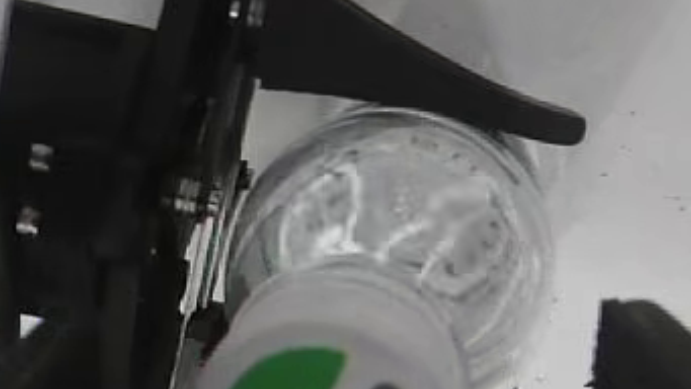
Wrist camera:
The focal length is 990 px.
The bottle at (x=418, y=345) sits 1.4 centimeters from the gripper's fingertips.
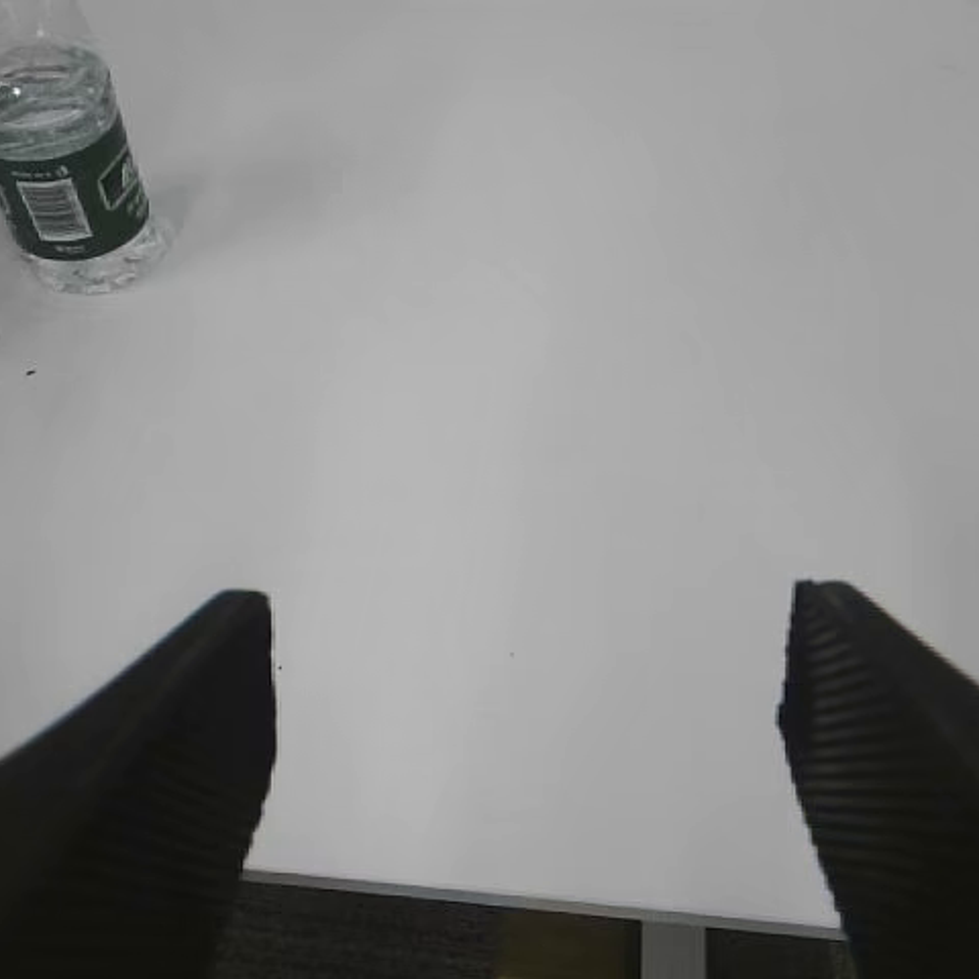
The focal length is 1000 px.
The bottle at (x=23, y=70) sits 35.7 centimeters from the gripper's fingertips.
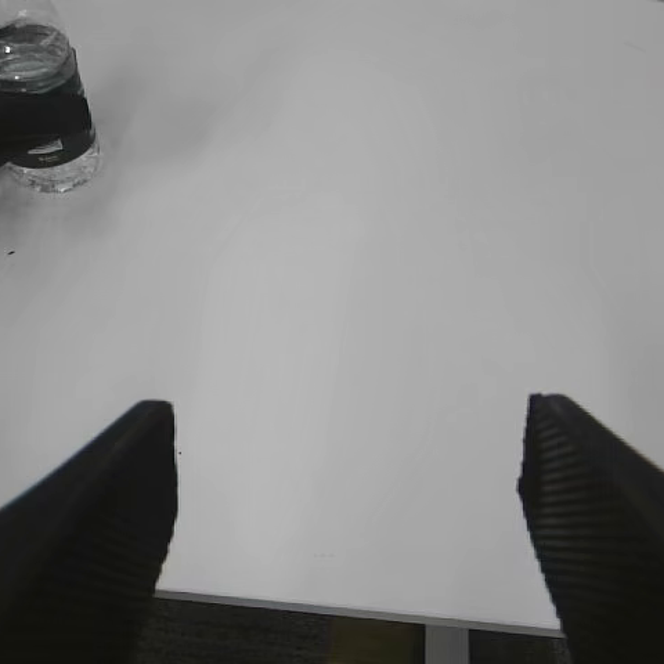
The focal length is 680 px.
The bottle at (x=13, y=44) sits 35.8 centimeters from the gripper's fingertips.
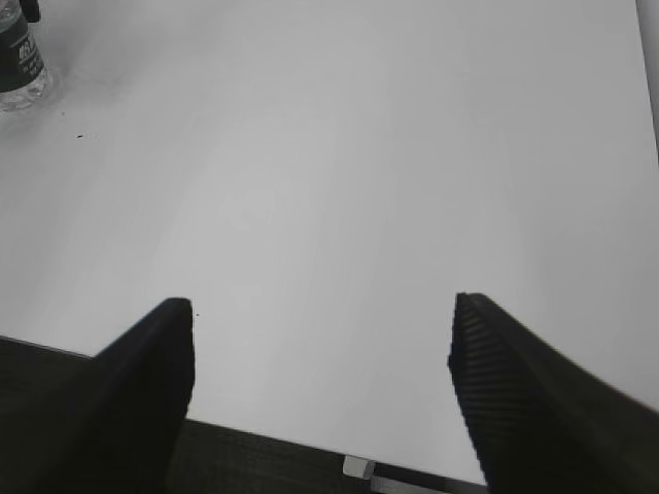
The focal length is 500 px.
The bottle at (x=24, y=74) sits 37.9 centimeters from the gripper's fingertips.
